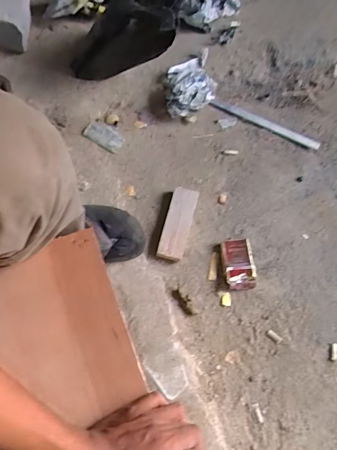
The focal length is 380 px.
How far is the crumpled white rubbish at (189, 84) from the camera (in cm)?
87.5
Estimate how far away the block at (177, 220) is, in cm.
75.4
